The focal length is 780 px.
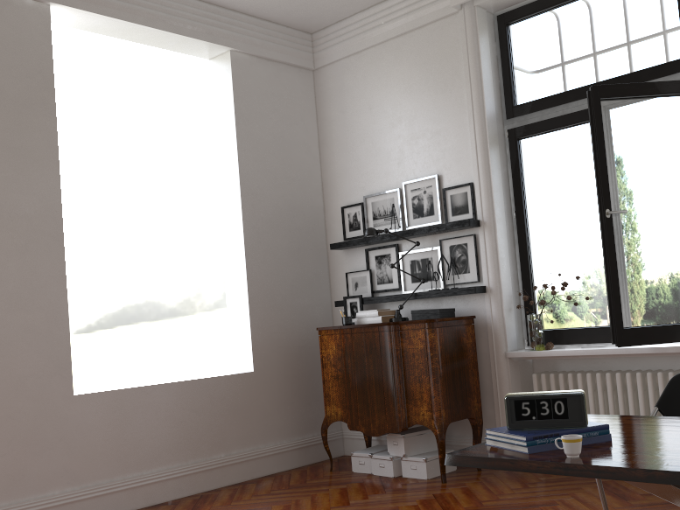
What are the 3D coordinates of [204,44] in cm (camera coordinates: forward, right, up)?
(656, -114, 177)

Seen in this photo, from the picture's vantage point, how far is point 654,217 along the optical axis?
5.23 metres

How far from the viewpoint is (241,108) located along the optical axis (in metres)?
6.77

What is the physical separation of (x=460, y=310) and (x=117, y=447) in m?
2.85

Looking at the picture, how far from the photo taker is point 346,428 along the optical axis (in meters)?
7.15

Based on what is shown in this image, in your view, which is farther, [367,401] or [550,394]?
[367,401]

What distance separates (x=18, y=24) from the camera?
5.36 metres

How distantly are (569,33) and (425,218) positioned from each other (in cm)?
180

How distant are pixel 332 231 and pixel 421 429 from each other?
2094mm

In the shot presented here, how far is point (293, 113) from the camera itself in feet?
23.7

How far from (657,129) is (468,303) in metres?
1.92

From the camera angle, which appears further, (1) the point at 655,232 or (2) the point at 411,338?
(2) the point at 411,338

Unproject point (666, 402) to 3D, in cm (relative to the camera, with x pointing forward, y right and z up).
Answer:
(369, 155, -70)

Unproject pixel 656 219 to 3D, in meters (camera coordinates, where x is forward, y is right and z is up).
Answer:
(5.23, 2.11, 0.24)

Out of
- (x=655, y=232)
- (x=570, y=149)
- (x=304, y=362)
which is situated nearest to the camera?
(x=655, y=232)

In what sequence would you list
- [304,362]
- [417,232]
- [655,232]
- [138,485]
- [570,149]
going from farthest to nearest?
[304,362]
[417,232]
[570,149]
[138,485]
[655,232]

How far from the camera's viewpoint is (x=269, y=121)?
6995mm

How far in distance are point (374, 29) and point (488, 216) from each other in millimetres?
2053

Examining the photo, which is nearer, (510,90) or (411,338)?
(411,338)

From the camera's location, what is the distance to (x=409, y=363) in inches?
230

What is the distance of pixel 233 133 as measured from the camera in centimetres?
671

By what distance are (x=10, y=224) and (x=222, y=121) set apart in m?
2.25

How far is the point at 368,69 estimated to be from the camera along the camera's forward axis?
23.0ft
